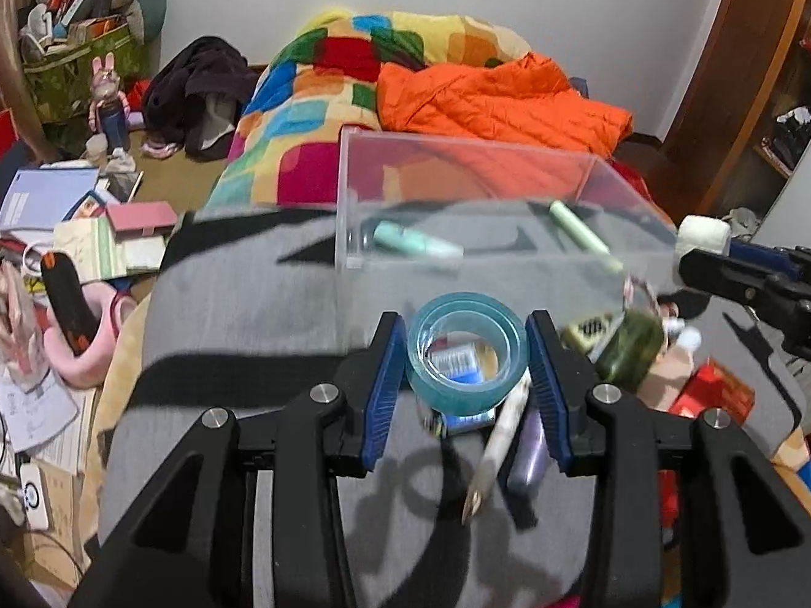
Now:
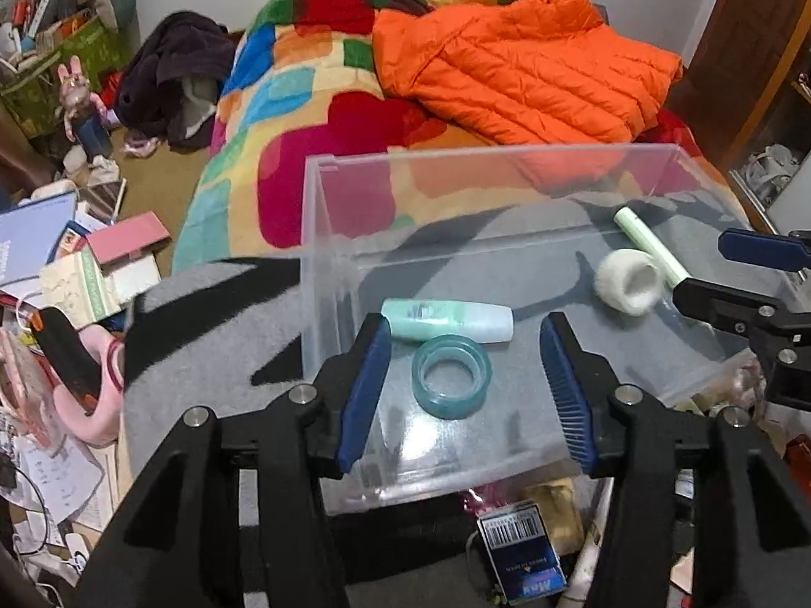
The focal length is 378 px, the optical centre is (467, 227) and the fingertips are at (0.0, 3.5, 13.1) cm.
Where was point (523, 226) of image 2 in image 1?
[480, 208]
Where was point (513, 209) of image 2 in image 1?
[474, 200]
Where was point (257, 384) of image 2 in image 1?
[282, 262]
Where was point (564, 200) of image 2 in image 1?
[512, 200]
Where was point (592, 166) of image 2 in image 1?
[539, 187]
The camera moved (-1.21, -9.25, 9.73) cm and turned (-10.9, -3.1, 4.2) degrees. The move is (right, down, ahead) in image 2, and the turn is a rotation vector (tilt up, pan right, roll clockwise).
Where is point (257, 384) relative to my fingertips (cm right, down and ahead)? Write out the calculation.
In image 1: (282, 262)
Lens distortion: too large to triangulate
Depth by eye ≈ 16.1 cm
Right of the camera ≈ -10.8 cm
Down from the camera ≈ 8.1 cm
From the fingertips = (right, down, depth) - fingertips = (-10.8, 8.1, 16.1) - (0.0, 3.5, 13.1) = (-10.8, 4.6, 3.0) cm
Between the fingers? no
